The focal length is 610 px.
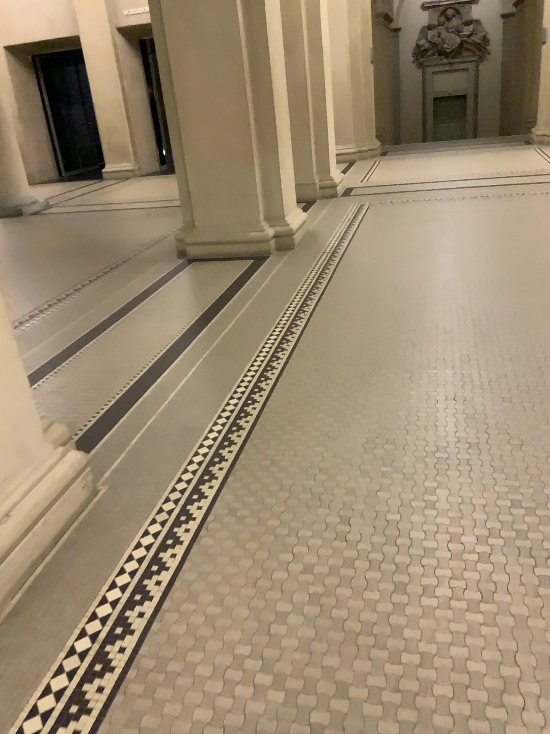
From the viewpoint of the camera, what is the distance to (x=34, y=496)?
2.04 metres

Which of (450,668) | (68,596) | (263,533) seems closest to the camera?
(450,668)

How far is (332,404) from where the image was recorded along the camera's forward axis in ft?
9.21

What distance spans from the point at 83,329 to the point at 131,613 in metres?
2.68

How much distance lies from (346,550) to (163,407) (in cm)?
134

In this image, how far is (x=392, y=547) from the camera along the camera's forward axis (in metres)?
1.91

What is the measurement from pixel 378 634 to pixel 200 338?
242cm

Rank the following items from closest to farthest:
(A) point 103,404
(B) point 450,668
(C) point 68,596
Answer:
(B) point 450,668 → (C) point 68,596 → (A) point 103,404

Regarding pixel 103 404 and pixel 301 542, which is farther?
pixel 103 404

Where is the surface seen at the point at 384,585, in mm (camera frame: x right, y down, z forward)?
(321, 658, 1777)

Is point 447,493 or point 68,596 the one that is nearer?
point 68,596

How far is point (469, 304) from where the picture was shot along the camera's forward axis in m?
3.79

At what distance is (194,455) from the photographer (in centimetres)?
253

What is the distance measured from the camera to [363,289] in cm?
425

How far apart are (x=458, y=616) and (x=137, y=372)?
2.21m

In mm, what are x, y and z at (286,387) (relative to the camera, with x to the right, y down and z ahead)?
(63, 139, 3020)

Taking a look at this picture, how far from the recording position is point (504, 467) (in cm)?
222

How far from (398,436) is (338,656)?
1.09 meters

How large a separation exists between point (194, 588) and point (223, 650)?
0.86 ft

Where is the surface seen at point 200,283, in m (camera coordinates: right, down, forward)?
(-0.59, -0.60, 4.88)

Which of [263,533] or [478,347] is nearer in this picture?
[263,533]

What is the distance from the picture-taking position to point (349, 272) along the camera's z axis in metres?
4.66

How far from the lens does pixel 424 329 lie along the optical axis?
3490 mm
